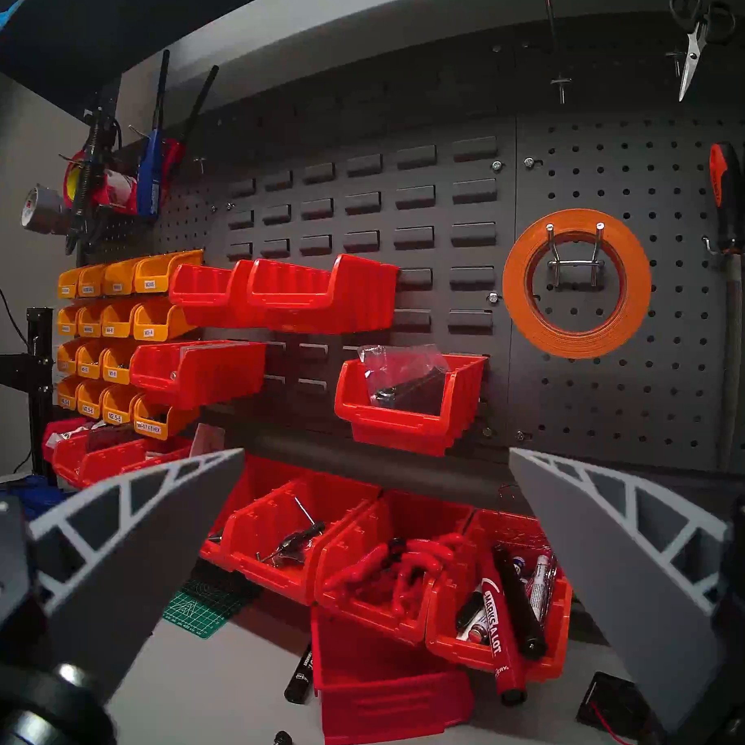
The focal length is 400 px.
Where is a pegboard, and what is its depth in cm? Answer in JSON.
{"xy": [389, 159], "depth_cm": 49.6}
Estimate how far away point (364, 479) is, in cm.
53.0
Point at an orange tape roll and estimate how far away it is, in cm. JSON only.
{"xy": [574, 223], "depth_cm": 29.6}
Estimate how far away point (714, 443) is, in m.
0.343
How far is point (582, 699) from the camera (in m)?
0.314
